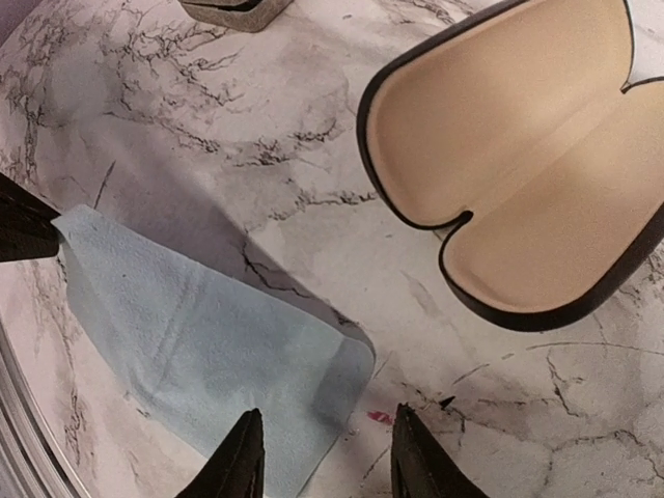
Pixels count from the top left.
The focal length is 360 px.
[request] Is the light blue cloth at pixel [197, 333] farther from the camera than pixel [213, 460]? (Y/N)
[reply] Y
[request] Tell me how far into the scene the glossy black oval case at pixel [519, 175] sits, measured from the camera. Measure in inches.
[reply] 5 inches
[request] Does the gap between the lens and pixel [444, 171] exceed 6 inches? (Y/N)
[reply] N
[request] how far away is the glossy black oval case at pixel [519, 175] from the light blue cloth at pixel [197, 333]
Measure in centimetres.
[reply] 14 centimetres
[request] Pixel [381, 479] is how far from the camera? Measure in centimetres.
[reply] 11 centimetres
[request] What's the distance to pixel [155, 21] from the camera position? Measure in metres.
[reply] 0.20 metres
